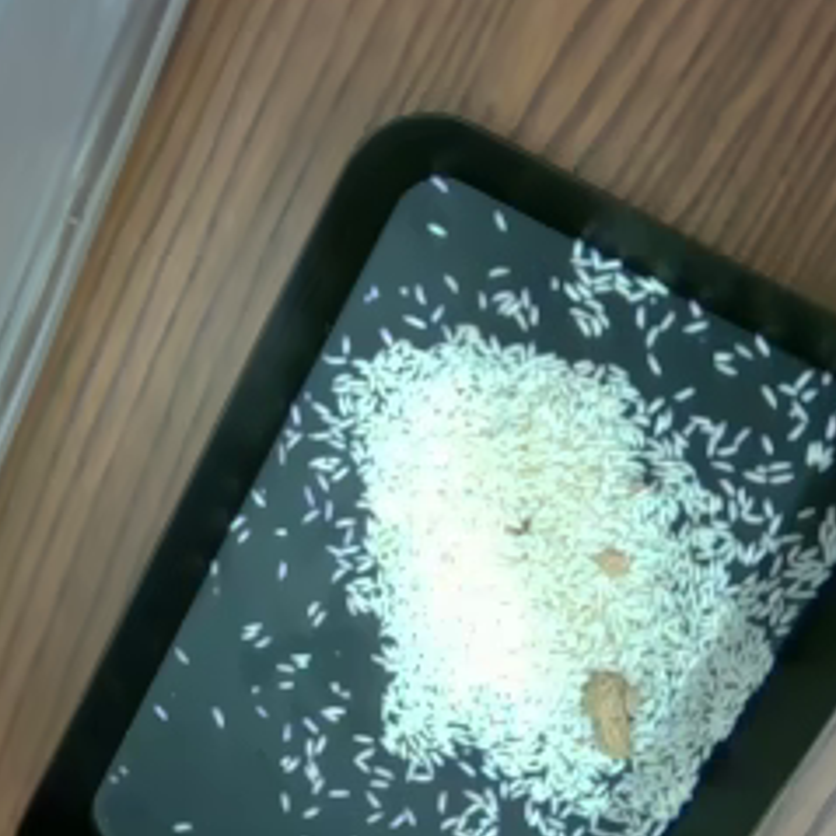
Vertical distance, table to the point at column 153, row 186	0.0 cm
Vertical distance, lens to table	35.4 cm
